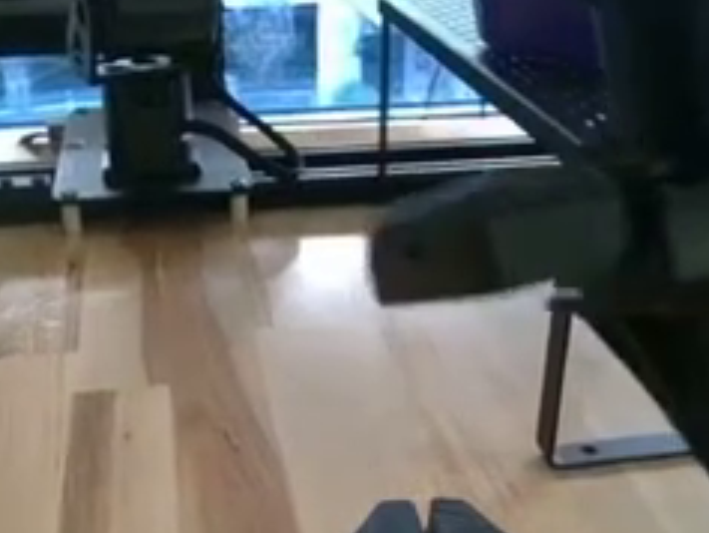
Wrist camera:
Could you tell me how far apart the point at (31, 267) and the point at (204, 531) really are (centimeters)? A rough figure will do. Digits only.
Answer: 27
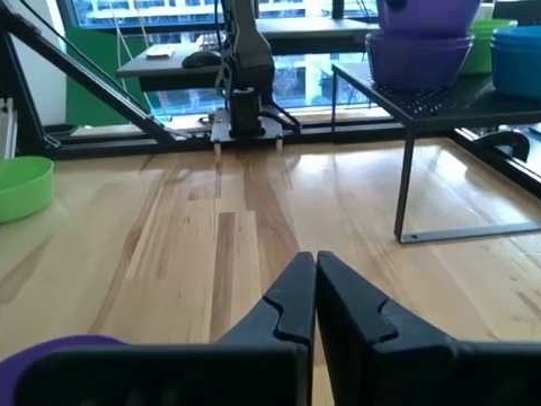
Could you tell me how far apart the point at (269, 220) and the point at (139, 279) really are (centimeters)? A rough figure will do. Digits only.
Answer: 16
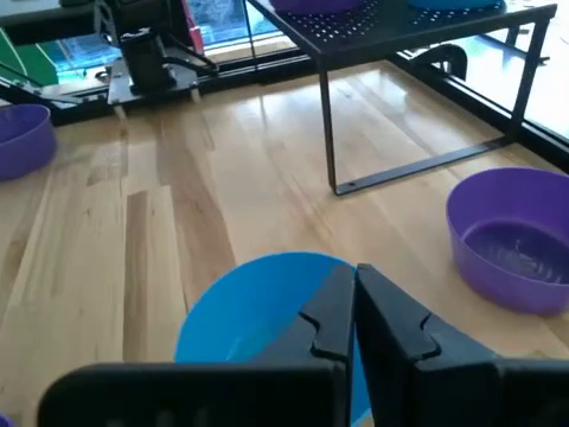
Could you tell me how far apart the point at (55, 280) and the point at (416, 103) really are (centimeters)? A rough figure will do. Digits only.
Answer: 44
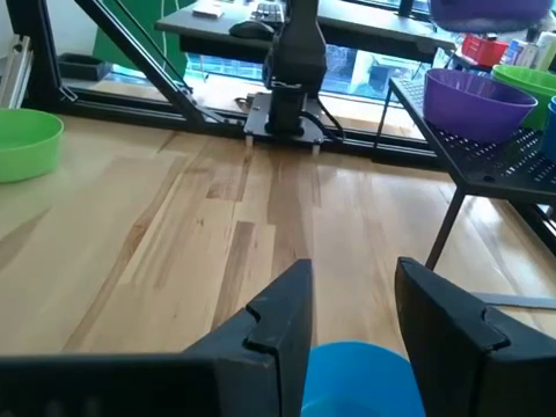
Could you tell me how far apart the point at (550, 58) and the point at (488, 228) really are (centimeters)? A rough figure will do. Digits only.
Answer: 207
